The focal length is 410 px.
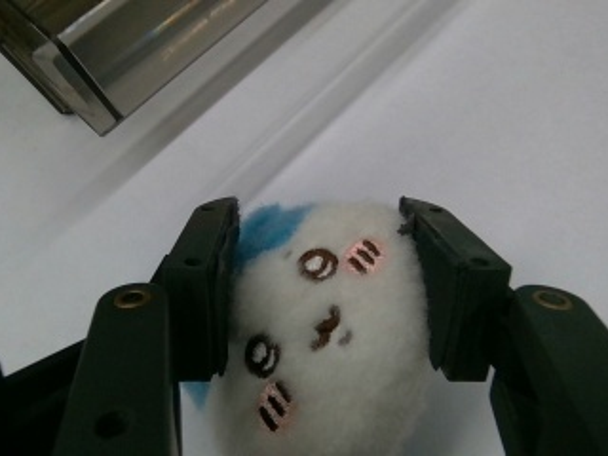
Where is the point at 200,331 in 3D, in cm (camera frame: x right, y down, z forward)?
(-1.9, 1.9, 7.6)

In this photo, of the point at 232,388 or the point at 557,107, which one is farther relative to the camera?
the point at 557,107

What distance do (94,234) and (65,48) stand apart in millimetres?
69

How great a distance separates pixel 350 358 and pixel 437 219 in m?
0.04

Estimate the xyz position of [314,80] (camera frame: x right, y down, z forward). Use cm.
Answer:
(0.4, -5.6, 15.7)

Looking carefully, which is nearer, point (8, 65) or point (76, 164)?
point (76, 164)

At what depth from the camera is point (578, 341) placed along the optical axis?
62mm

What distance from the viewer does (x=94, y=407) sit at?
0.163 ft

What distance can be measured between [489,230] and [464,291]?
0.190 ft

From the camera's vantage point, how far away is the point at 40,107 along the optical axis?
0.17 m

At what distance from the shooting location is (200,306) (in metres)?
0.07

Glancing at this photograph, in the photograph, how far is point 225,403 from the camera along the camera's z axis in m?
0.09

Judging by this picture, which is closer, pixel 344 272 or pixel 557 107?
pixel 344 272

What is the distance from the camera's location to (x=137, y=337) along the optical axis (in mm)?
61

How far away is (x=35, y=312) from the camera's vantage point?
0.13 m

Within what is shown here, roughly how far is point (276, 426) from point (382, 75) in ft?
0.41

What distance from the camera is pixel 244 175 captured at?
5.63 inches

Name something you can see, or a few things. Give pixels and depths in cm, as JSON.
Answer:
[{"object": "white plush", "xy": [323, 323], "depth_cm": 8.5}]
